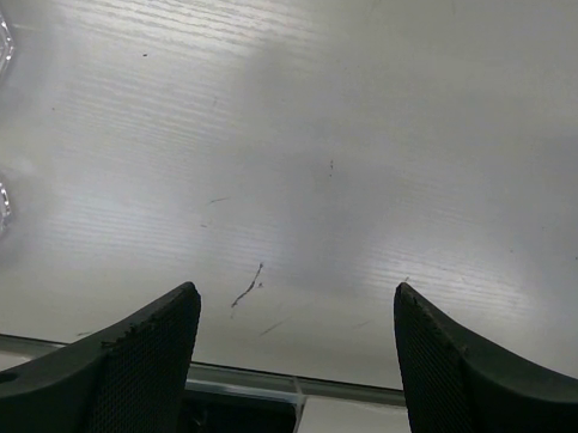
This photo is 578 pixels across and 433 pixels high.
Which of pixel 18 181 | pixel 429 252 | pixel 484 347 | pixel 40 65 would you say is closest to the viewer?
pixel 484 347

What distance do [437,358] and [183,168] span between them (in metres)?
0.244

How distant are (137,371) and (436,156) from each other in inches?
10.34

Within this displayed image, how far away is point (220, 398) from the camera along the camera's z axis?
1.193 ft

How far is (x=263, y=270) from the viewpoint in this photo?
33.3 cm

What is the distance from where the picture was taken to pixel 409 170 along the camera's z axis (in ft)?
1.036

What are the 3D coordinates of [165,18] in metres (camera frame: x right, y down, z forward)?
(-0.071, -0.114, 0.279)

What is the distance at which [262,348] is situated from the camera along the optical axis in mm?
354

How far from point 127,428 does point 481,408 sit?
67 mm

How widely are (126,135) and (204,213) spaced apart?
6.8 centimetres

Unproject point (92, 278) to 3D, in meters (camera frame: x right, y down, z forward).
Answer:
(-0.135, 0.043, 0.329)

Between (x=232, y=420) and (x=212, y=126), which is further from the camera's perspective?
(x=232, y=420)

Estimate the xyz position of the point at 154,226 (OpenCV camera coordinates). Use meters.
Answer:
(-0.089, 0.007, 0.319)

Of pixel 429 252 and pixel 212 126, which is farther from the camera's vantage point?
pixel 429 252

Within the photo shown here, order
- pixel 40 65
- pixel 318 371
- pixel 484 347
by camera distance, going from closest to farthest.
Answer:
1. pixel 484 347
2. pixel 40 65
3. pixel 318 371

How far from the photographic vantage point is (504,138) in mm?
312

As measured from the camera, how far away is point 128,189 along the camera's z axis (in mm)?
310

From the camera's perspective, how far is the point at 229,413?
36.6cm

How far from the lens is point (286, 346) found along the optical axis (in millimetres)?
355

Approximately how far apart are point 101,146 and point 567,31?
0.304 m

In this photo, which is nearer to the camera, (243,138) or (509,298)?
(243,138)

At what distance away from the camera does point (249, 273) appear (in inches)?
13.13

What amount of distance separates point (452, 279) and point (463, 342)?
0.268 m
